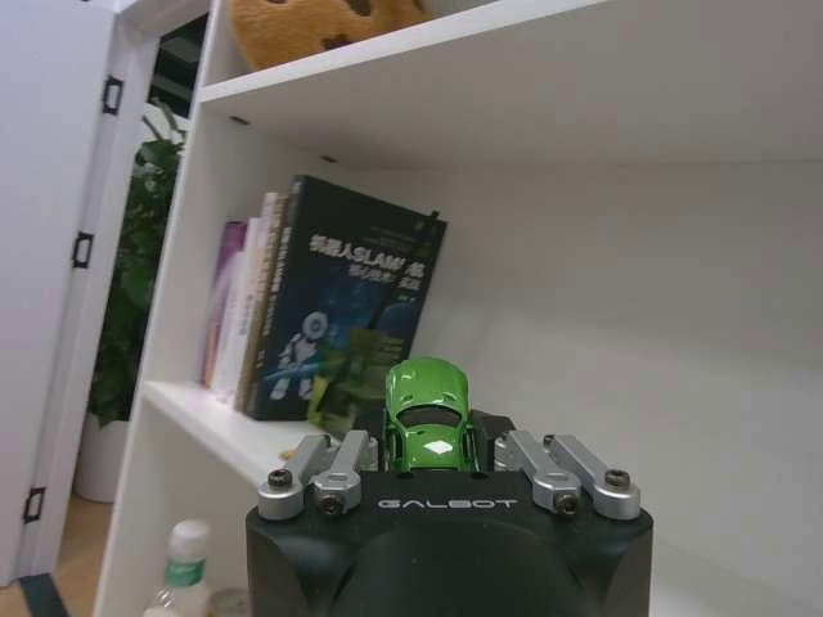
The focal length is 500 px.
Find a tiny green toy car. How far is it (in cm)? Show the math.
Location: (427, 388)
Edge pixels: (387, 414), (470, 414)
Span in the image = 470 - 387 = 83 px
Real span: about 3.2 cm
Distance from the camera = focal length * real span / span in the image = 500 * 3.2 / 83 = 19.3 cm
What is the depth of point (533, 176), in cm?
55.2
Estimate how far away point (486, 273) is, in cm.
58.3
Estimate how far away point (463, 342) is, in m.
0.599
